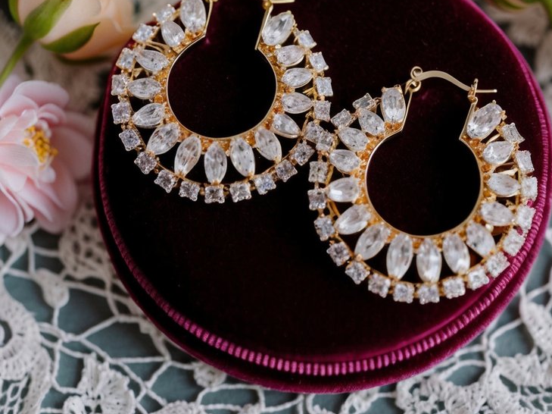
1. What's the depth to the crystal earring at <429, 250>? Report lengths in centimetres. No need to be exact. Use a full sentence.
The crystal earring at <429, 250> appears at a camera distance of 22 centimetres.
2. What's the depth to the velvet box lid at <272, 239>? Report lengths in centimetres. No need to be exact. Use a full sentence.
The velvet box lid at <272, 239> appears at a camera distance of 23 centimetres.
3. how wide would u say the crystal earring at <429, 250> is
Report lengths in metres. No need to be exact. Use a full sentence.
Width-wise, the crystal earring at <429, 250> comes in at 0.04 metres.
